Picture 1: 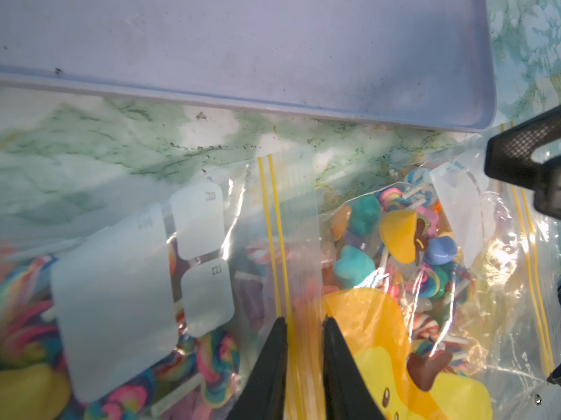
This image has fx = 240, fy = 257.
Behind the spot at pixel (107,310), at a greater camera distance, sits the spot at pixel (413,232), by 0.038 metres.
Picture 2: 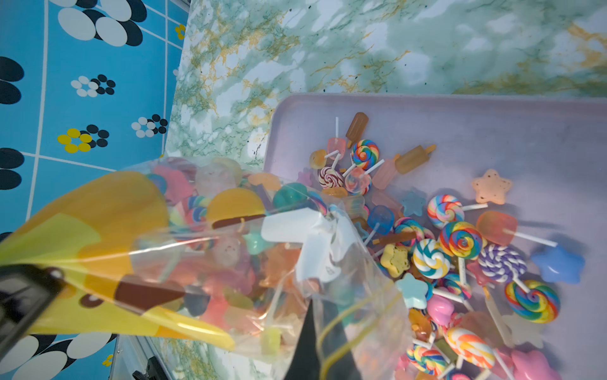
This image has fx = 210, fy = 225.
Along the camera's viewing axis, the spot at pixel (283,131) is 0.279 metres out.
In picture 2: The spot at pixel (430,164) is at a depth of 0.184 metres.
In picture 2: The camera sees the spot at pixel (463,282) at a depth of 0.146 metres.
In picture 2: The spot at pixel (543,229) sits 0.145 metres from the camera.
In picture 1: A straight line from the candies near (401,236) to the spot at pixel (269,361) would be 0.089 metres long.
